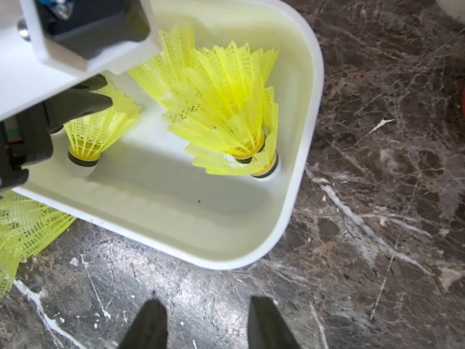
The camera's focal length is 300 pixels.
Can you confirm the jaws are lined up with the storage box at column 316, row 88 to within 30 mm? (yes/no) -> No
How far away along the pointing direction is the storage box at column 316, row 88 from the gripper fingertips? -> 4 in
